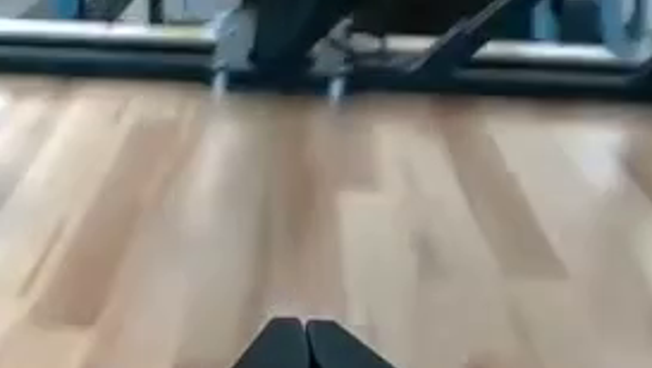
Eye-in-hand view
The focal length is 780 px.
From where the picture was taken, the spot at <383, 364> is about 91 millimetres away.
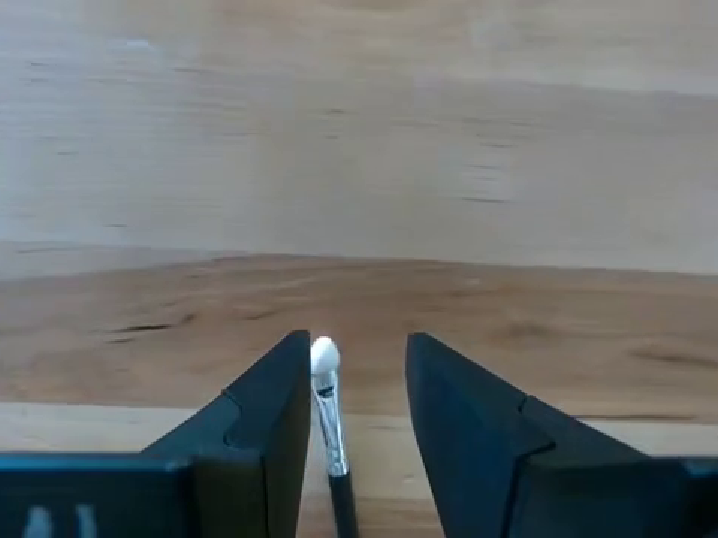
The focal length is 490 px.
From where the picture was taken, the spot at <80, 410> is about 127 millimetres away.
